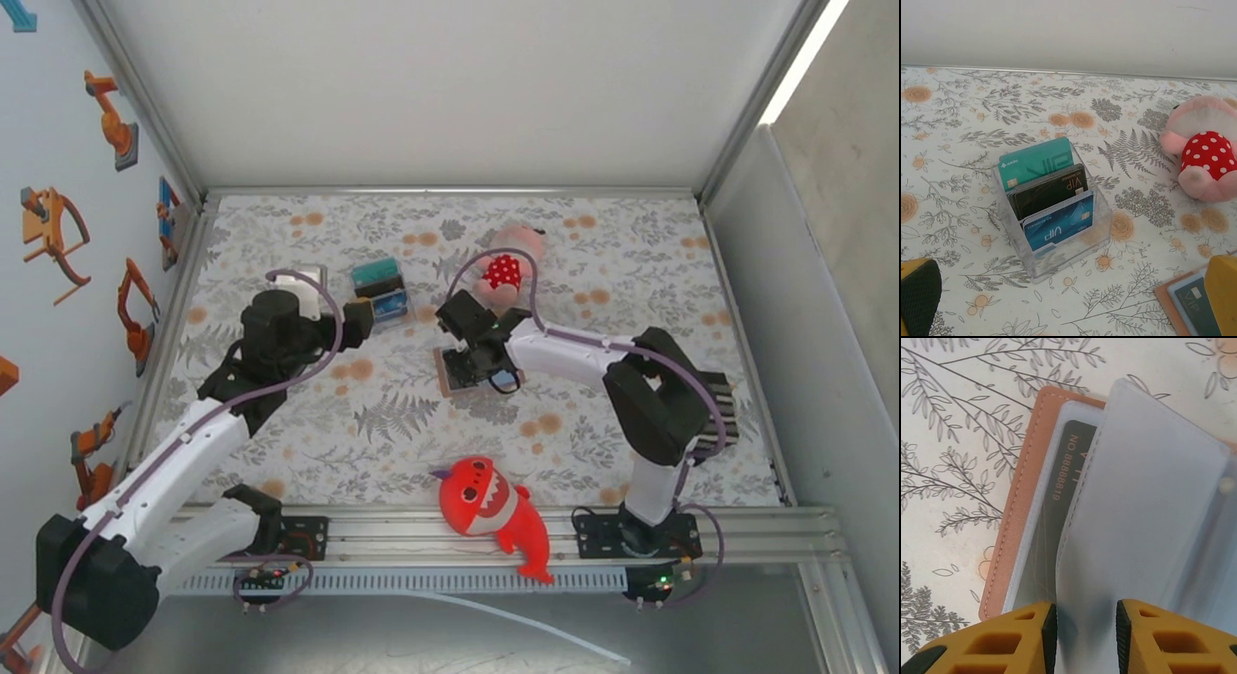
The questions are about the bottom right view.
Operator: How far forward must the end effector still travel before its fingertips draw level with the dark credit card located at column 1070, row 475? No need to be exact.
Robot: 4 cm along the approach axis.
